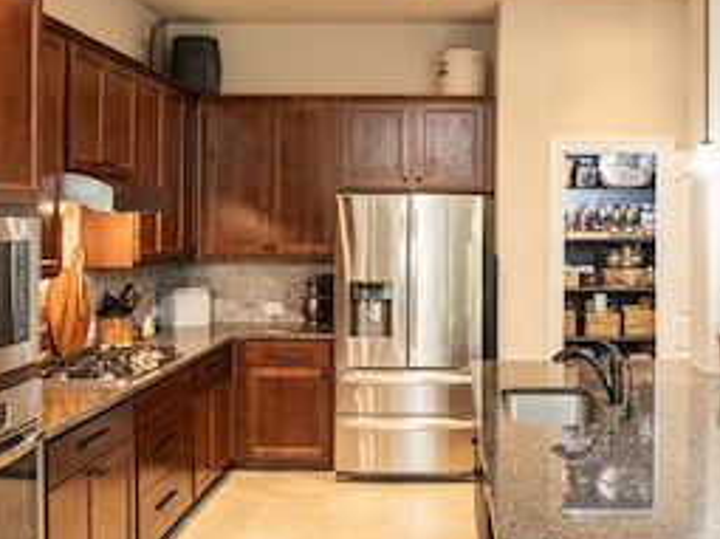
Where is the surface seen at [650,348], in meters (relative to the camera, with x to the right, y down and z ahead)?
(1.70, 0.46, 5.83)

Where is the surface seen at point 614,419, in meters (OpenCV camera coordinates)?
(0.83, 0.49, 3.24)

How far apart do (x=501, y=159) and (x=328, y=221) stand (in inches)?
44.3

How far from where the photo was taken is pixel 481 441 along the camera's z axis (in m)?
2.91

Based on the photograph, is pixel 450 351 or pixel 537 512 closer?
pixel 537 512

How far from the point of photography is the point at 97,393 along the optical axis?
3.90m

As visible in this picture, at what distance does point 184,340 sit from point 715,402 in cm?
316

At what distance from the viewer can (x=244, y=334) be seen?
20.1 ft

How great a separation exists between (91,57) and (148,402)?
1.54 metres

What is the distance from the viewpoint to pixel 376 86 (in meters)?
6.48

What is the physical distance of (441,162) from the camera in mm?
6069

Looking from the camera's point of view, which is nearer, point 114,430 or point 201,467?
point 114,430

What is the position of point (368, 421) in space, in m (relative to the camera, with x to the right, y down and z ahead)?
(0.06, 0.87, 5.83)

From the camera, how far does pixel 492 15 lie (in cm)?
614

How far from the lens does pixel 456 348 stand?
578cm

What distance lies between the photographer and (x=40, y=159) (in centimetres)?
317

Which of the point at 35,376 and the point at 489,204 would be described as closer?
the point at 35,376

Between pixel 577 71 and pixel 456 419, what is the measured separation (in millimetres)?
2105

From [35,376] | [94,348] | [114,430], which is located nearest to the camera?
[35,376]

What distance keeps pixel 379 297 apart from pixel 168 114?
156 centimetres

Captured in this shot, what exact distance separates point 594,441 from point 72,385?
7.09ft

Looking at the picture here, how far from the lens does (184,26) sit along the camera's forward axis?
259 inches

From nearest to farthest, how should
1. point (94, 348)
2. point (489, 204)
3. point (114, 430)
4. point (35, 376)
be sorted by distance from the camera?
1. point (35, 376)
2. point (114, 430)
3. point (94, 348)
4. point (489, 204)
